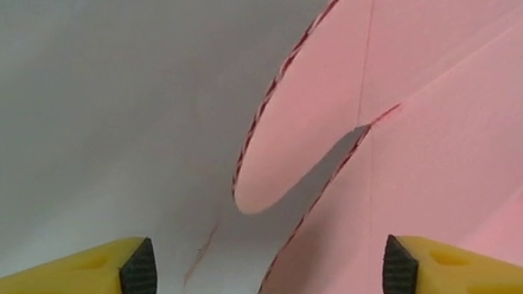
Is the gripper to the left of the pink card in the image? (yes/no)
yes
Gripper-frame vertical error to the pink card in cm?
Nudge it 3.6 centimeters up.
